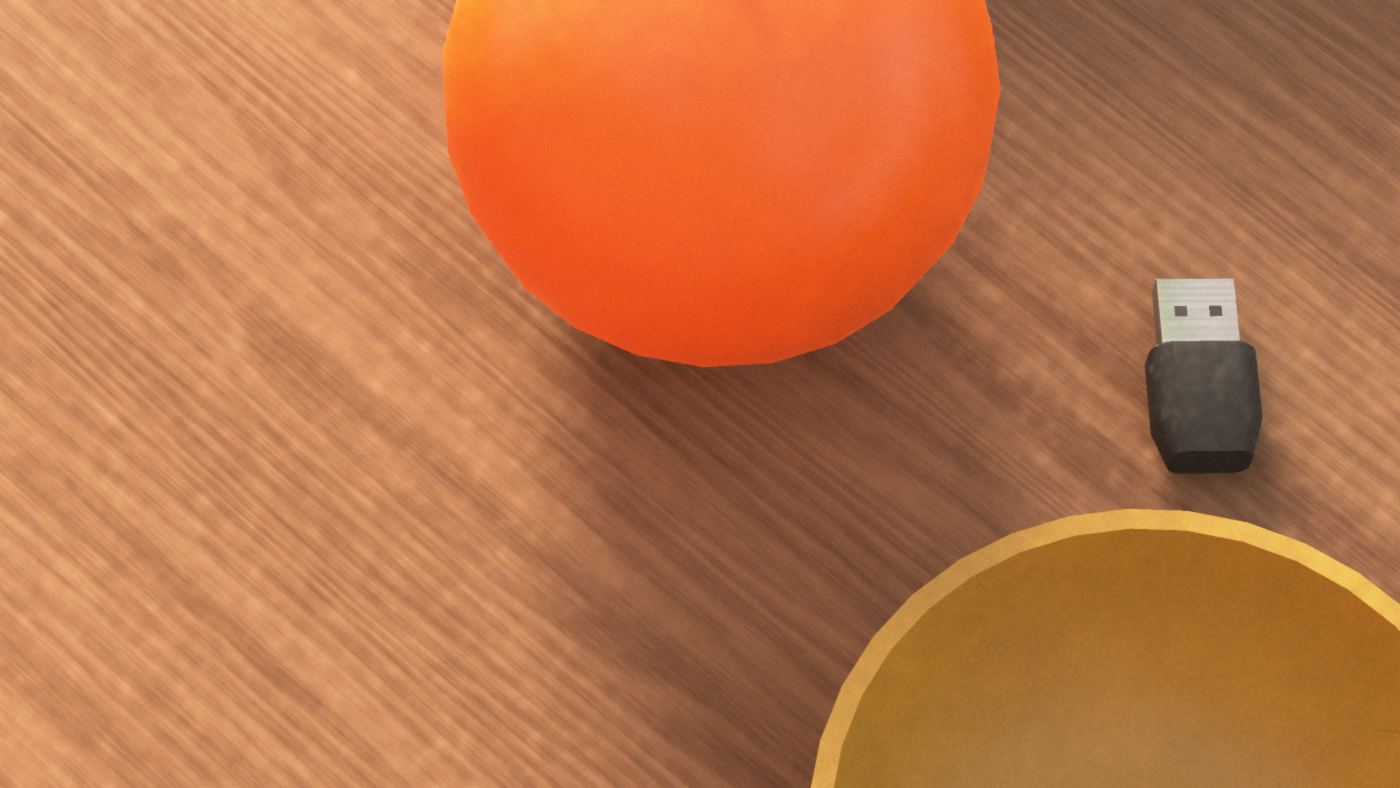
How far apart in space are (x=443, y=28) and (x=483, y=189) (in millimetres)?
70

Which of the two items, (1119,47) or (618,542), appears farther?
(1119,47)

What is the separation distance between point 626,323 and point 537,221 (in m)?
0.02

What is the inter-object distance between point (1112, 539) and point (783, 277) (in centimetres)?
5.9

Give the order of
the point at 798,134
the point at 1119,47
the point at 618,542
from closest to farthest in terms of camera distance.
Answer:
the point at 798,134 → the point at 618,542 → the point at 1119,47

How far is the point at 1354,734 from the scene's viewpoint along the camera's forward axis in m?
0.49

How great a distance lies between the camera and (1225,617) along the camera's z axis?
49.1cm

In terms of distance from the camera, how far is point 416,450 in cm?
51.6

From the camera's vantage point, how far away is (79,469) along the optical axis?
1.684 ft

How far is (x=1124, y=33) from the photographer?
1.812 ft

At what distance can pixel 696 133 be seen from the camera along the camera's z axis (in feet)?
1.52

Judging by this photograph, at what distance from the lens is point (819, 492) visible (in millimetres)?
515

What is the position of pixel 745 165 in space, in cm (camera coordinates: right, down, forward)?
(0.6, -3.1, 46.5)

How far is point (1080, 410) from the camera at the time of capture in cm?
52.3

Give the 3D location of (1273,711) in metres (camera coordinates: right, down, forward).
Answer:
(0.082, 0.045, 0.493)

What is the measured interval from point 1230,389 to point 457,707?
12.4 cm

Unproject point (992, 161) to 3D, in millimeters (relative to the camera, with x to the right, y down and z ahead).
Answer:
(46, -36, 541)

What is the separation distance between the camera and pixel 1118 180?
540mm

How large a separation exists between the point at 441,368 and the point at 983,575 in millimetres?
95

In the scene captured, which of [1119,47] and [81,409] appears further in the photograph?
[1119,47]

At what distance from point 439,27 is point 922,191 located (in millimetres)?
105

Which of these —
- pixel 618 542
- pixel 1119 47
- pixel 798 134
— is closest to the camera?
pixel 798 134
